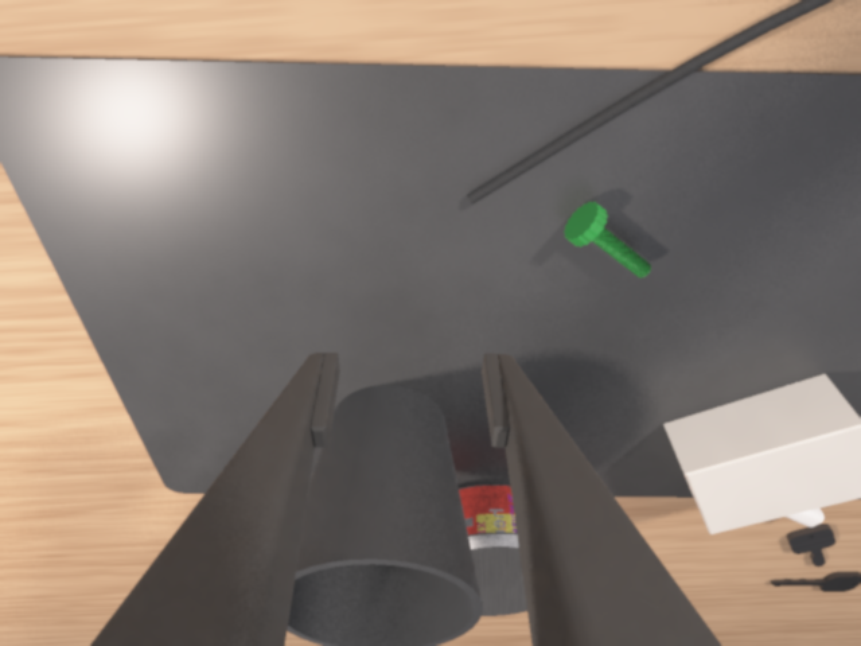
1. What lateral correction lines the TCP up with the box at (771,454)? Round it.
right 6 in
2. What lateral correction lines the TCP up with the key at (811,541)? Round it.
right 9 in
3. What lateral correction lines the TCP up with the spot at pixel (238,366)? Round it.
left 3 in
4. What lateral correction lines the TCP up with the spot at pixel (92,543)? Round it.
left 8 in
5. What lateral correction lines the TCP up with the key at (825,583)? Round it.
right 10 in
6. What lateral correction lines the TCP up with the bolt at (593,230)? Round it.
right 2 in
